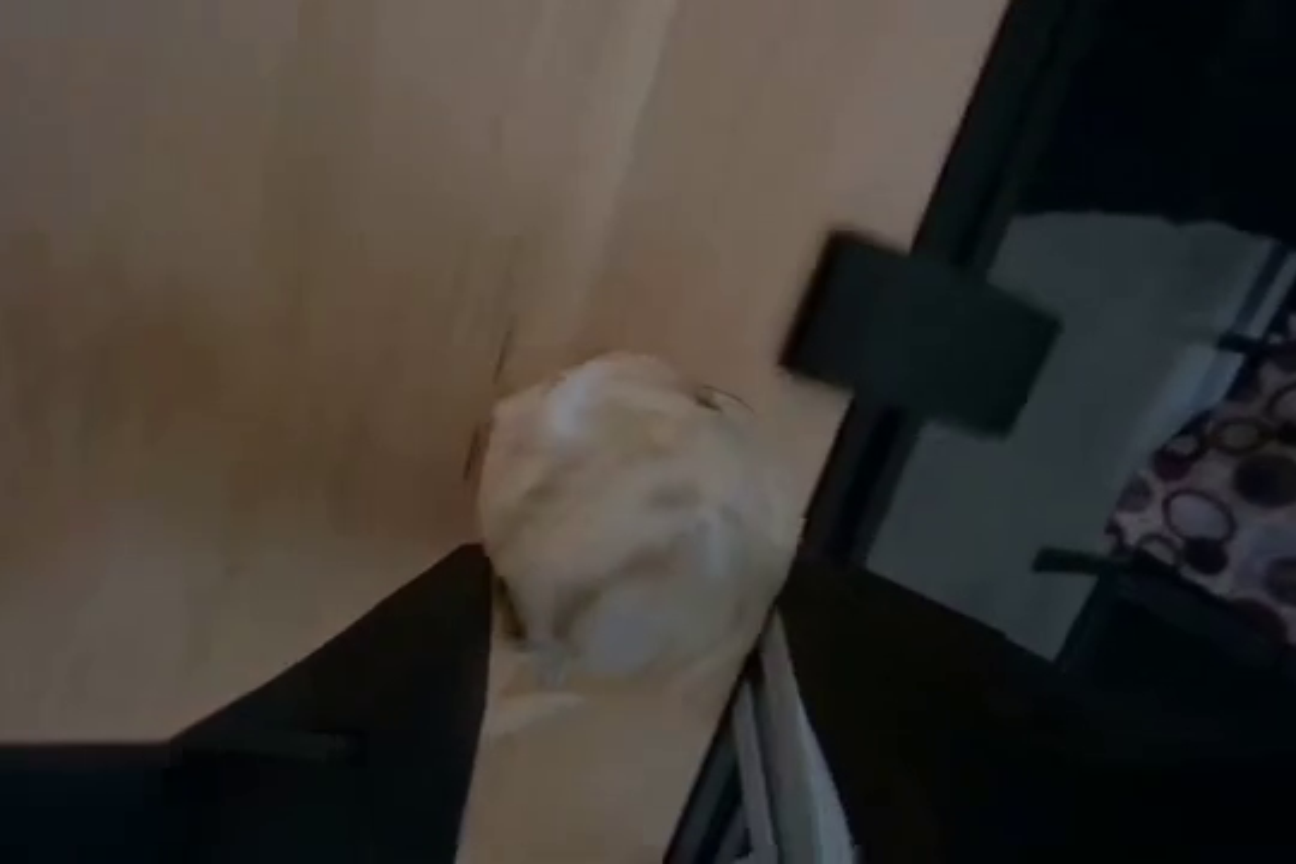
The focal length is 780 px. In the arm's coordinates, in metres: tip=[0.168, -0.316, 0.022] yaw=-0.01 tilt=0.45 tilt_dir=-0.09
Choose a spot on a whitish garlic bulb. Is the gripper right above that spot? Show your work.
Whitish garlic bulb: pixel (625, 519)
Where the gripper would land: (644, 576)
Offset right in the picture ≈ -0.007 m
Offset up in the picture ≈ 0.014 m
Picture right, in the arm's axes = (cos(yaw), sin(yaw)) = (cos(-0.01), sin(-0.01)) = (1.000, -0.010)
Picture up, in the arm's axes = (-sin(yaw), cos(yaw)) = (0.010, 1.000)
Move = offset right × picture right + offset up × picture up = -0.007 × (1.000, -0.010) + 0.014 × (0.010, 1.000) = (-0.007, 0.014) m
Goal = tip + move = (0.168, -0.316) + (-0.007, 0.014) = (0.161, -0.302) m
Distance to move = √((-0.007)² + 0.014²) = 0.016 m
Lined up (within 0.02 m)? 0.016 < 0.02, so yes
